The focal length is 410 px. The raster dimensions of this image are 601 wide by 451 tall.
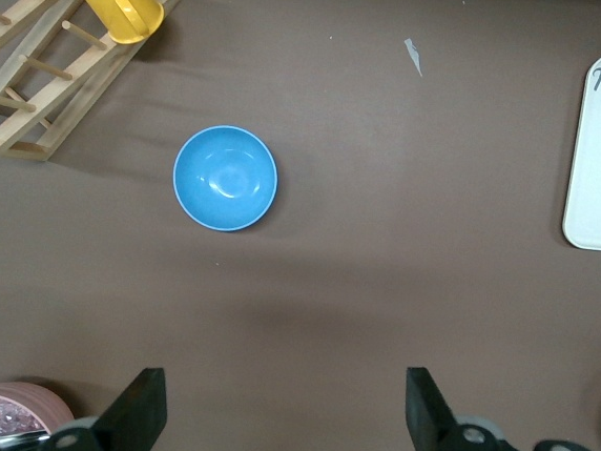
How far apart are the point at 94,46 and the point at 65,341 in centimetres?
41.9

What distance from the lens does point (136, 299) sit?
0.601 metres

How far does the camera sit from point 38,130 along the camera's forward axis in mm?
579

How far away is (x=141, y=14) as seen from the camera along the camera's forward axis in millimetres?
474

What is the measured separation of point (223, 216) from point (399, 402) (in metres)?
0.372

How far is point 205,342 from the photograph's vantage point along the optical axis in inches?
23.67

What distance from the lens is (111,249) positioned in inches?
23.47

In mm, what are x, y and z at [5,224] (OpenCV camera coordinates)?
(-429, -2, 602)

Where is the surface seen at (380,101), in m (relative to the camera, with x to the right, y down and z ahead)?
(0.111, -0.171, 0.555)

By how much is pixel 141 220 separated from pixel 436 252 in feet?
1.391

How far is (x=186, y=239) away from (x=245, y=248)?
0.086 metres

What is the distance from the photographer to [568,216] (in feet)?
1.811

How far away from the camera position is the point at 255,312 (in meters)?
0.593

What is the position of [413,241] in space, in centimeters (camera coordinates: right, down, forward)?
(16.0, 2.2, 57.1)

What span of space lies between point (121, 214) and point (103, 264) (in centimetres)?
7.8

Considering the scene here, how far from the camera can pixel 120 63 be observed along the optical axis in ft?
1.831

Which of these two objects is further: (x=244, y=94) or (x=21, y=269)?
(x=21, y=269)

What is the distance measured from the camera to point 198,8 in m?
0.557

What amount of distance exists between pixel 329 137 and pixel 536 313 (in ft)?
1.276
